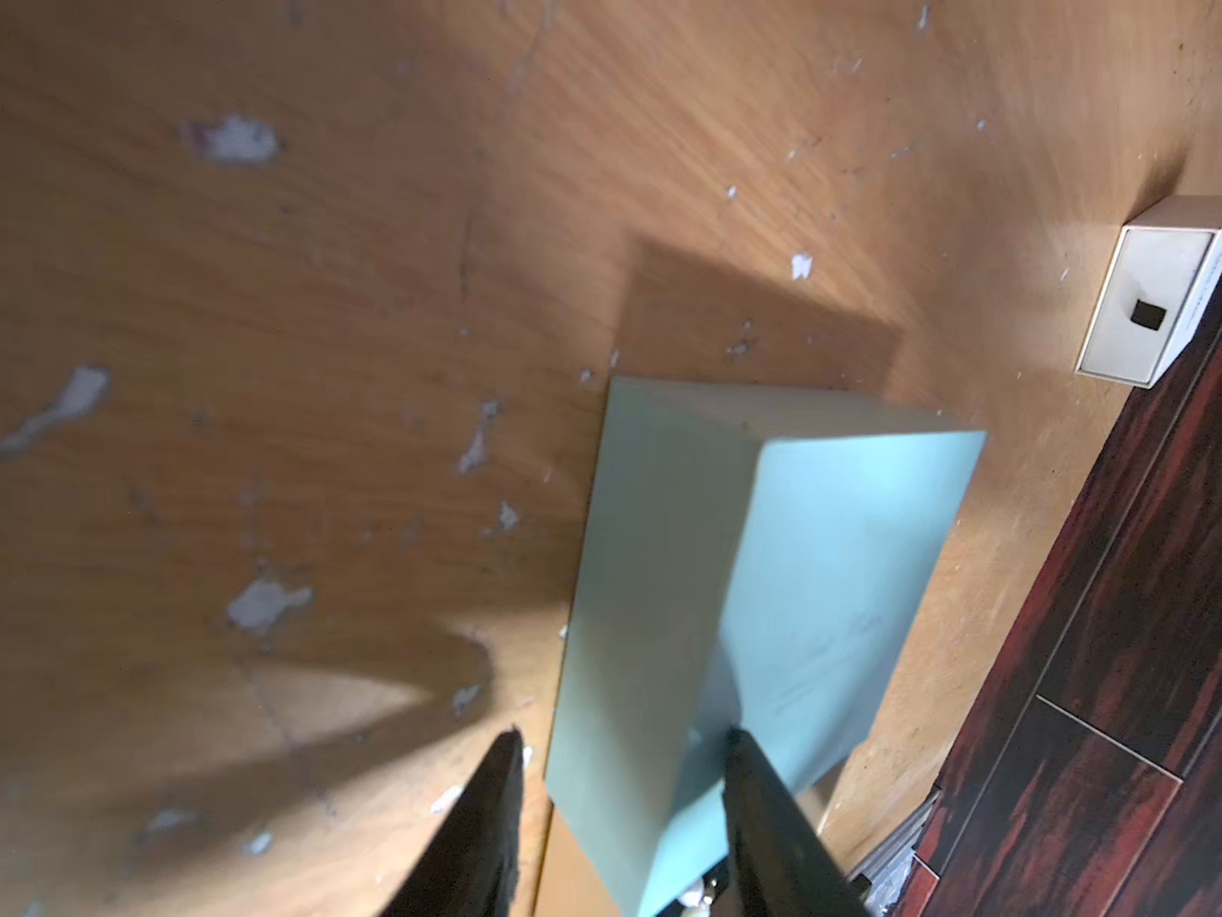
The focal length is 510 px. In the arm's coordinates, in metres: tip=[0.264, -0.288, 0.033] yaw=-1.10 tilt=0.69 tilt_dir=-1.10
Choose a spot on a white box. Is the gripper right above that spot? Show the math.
White box: at (1177, 243)
Where the gripper would land: (605, 751)
Gap right in the image ≈ 0.368 m
Gap up in the image ≈ 0.062 m
Image right, in the arm's axes = (cos(yaw), sin(yaw)) = (cos(-1.10), sin(-1.10)) = (0.454, -0.891)
Image up, in the arm's axes = (-sin(yaw), cos(yaw)) = (0.891, 0.454)
Move = gap right * image right + gap up * image up = 0.368 * (0.454, -0.891) + 0.062 * (0.891, 0.454) = (0.222, -0.300) m
Target = tip + move = (0.264, -0.288) + (0.222, -0.300) = (0.486, -0.588) m
Length of the move = sqrt(0.222^2 + (-0.300)^2) = 0.373 m
Lined up (within 0.02 m)? 0.373 >= 0.02, so no
